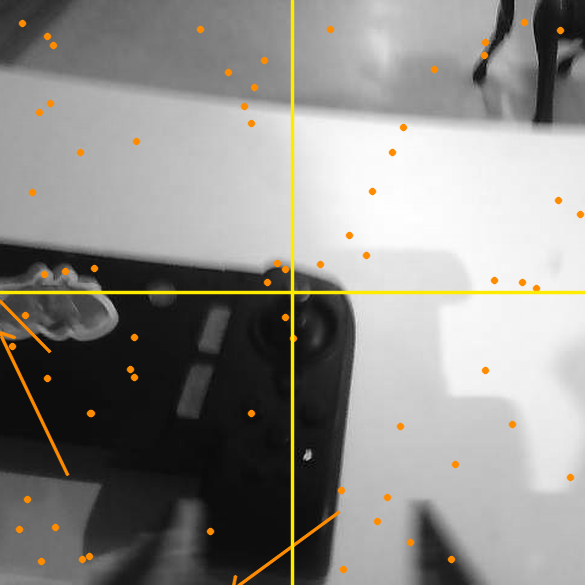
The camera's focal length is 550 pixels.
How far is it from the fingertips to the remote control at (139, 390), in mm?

about 107 mm

